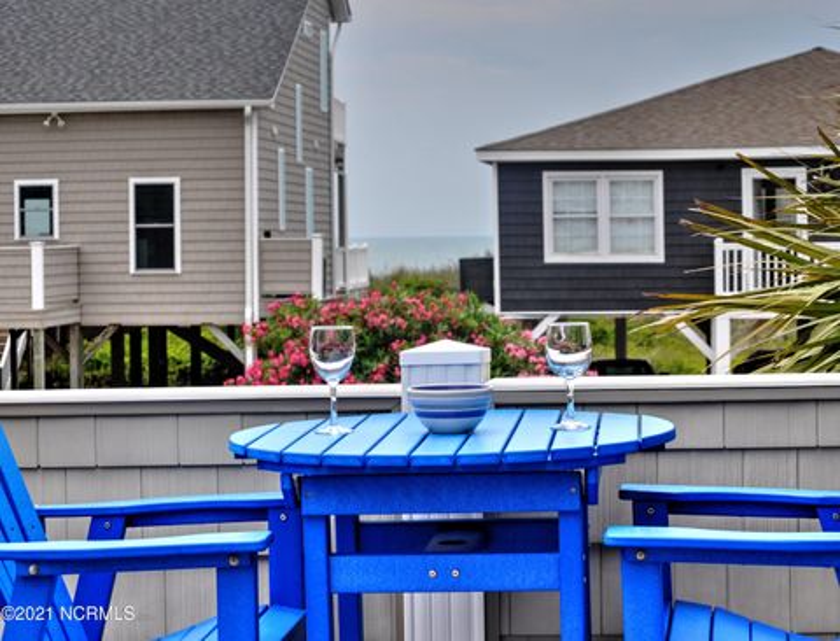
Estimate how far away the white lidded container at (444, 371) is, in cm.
460.5
